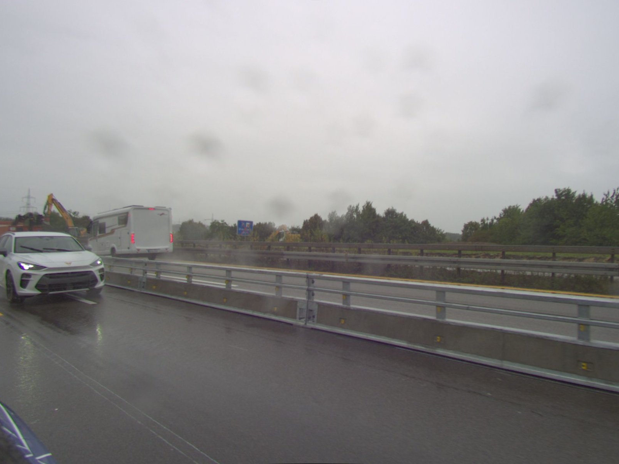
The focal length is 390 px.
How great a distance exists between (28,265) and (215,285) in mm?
4548

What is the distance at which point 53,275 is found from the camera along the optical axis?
1002cm

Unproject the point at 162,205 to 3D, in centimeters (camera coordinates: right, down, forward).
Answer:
(-728, -127, 1933)

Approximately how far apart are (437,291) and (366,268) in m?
5.05

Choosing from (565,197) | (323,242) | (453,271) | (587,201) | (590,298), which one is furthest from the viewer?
(565,197)

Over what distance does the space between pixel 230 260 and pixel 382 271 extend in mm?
9519

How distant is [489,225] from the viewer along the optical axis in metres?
74.6

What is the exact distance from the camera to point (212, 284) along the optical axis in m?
11.7

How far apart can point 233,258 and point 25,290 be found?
11515 millimetres

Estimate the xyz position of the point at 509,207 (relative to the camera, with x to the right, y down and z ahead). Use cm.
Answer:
(3801, -463, 7251)

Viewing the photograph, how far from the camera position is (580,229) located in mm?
46684

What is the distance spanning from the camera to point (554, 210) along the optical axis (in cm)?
5005

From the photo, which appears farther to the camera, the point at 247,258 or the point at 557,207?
the point at 557,207

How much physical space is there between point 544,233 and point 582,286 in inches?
1891

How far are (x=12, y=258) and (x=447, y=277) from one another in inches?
465

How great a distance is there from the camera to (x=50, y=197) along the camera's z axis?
74.4 m

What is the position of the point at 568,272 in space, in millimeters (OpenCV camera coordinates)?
(6866, 1032, 10093)

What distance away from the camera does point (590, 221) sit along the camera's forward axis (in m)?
43.5

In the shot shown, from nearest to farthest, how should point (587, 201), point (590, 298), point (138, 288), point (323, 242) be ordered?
point (590, 298)
point (138, 288)
point (323, 242)
point (587, 201)

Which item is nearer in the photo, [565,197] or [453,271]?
[453,271]

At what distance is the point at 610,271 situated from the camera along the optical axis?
9.42 metres

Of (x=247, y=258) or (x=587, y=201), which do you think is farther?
(x=587, y=201)

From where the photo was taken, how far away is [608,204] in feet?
147
